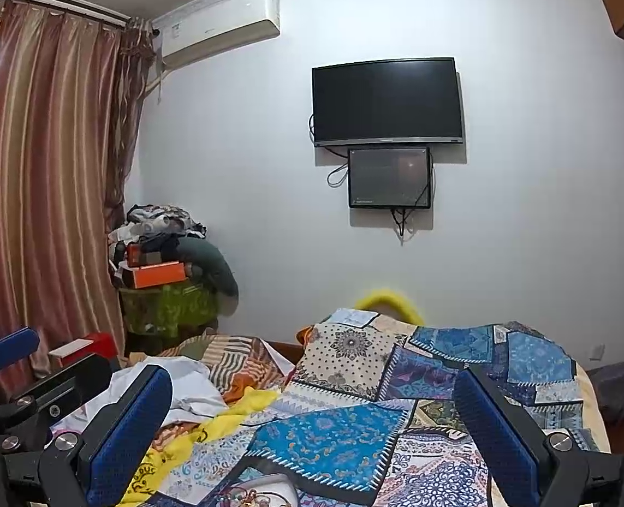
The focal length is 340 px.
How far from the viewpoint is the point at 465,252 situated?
4.980ft

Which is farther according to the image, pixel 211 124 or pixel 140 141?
pixel 140 141

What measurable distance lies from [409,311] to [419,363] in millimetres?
841

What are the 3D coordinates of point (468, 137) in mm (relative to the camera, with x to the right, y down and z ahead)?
(746, -568, 1433)

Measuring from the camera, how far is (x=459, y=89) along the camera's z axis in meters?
1.405

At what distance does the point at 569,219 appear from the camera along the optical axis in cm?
129.1

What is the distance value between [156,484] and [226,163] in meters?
1.754

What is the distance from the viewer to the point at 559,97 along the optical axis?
3.986 feet

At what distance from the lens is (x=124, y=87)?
1.848 metres

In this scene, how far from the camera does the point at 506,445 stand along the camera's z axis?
7.1 centimetres

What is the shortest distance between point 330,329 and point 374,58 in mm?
1409

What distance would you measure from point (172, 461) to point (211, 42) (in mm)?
2176

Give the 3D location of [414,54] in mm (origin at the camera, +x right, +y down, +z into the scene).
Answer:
(521, -1024, 1456)

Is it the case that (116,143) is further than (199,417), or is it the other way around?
(116,143)

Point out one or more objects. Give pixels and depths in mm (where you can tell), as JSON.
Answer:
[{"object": "dish", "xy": [261, 506], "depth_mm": 337}, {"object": "yellow cloth", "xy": [189, 439]}]

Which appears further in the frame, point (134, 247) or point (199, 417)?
point (134, 247)

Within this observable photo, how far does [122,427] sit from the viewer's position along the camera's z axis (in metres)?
0.074

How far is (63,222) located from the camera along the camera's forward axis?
153.2cm
